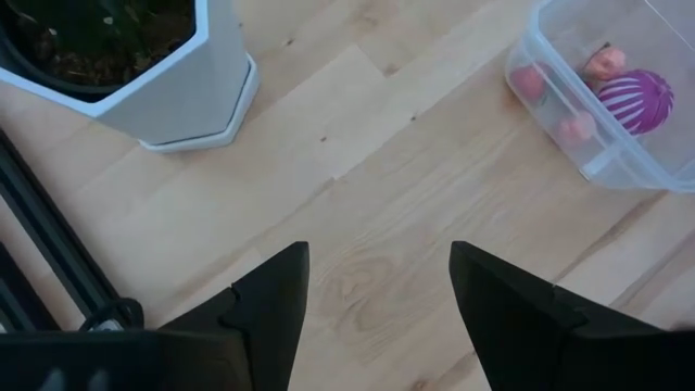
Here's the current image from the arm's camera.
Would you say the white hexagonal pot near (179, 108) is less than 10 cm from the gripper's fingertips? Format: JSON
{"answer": false}
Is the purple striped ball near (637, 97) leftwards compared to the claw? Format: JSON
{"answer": false}
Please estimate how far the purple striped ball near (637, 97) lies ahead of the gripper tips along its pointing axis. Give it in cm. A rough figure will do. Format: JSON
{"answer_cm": 20}
